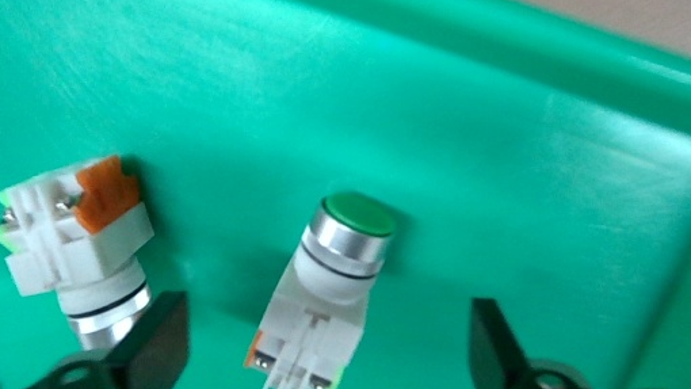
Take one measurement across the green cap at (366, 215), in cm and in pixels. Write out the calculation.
Real size: about 2.4 cm
Edges: (328, 197), (393, 229)
Size in pixels = sqrt((393 - 328)^2 + (229 - 197)^2) = 72 px
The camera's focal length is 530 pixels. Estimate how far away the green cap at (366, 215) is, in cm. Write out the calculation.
Distance = focal length * real size / size in pixels = 530 * 2.4 / 72 = 17.7 cm
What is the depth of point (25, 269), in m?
0.164
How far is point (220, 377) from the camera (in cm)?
21.1
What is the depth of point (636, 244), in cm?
18.7
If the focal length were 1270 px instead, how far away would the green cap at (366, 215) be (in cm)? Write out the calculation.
Distance = focal length * real size / size in pixels = 1270 * 2.4 / 72 = 42.3 cm
